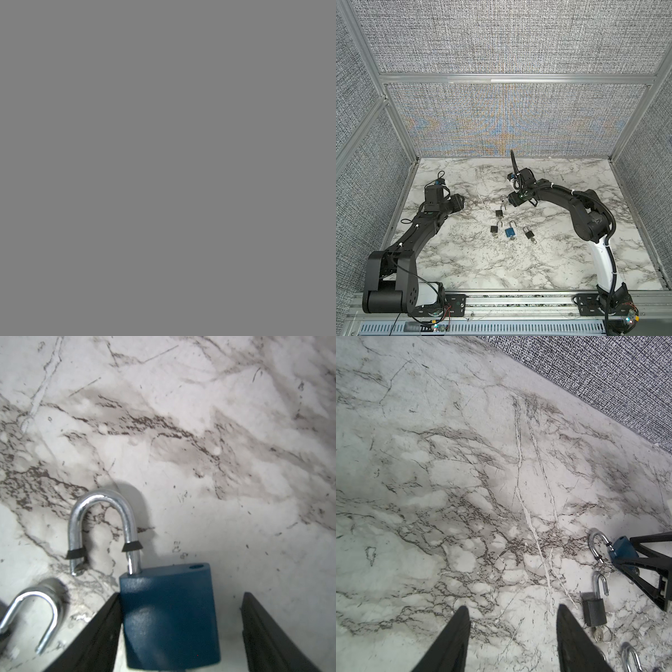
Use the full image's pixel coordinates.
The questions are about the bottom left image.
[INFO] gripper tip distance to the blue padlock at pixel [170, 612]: 1.2 centimeters
